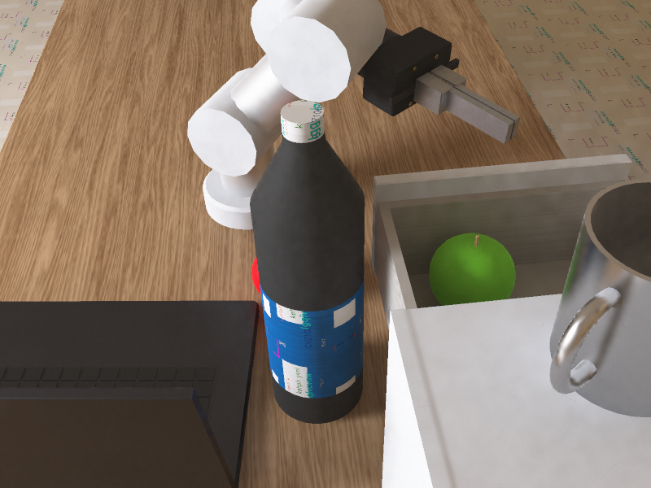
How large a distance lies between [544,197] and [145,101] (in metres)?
0.720

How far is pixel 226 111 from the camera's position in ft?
2.557

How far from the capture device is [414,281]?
633 millimetres

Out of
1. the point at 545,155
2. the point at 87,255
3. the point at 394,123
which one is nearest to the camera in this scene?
the point at 87,255

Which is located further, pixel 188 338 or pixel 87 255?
pixel 87 255

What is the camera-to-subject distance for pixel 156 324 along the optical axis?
0.756m

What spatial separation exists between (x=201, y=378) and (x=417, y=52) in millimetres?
397

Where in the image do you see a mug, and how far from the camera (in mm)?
[618, 292], 349 mm

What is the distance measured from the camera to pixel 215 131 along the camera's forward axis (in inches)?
31.58

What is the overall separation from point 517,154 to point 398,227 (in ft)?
1.470

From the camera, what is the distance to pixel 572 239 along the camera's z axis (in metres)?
0.630

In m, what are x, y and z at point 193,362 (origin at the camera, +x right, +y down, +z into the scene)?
(-0.132, 0.118, 0.718)

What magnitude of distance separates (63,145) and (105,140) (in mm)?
58

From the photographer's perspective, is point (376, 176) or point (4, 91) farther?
point (4, 91)

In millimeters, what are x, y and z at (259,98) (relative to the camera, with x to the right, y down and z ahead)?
(-70, -155, 766)

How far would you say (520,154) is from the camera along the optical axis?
985 millimetres

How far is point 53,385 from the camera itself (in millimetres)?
700

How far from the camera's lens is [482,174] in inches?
22.91
